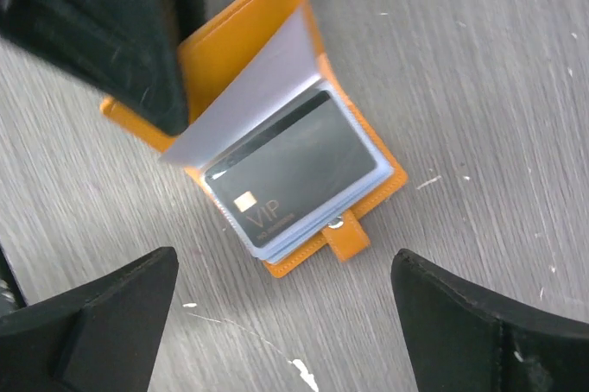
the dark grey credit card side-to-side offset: right by 13 millimeters
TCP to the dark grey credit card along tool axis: 81 millimeters
